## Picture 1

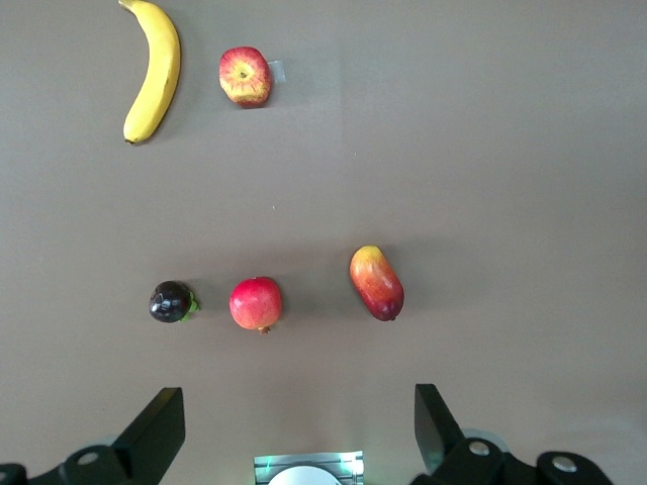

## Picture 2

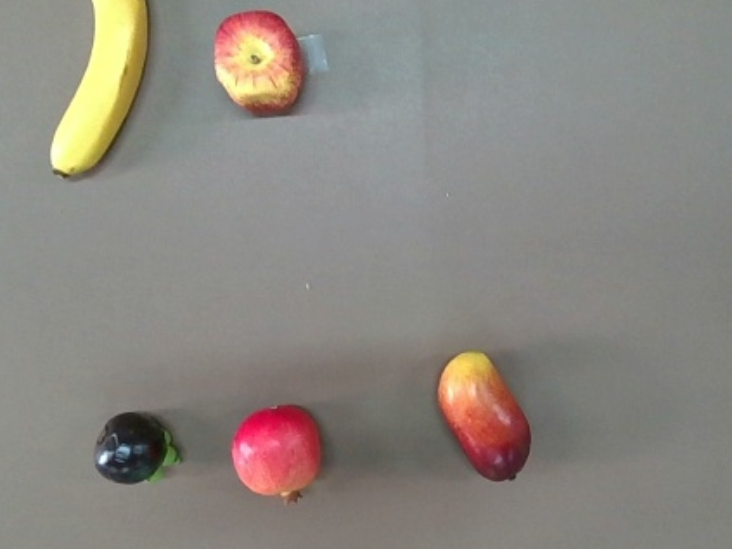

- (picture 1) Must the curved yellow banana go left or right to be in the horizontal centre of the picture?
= right
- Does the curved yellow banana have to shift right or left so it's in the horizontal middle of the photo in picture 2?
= right
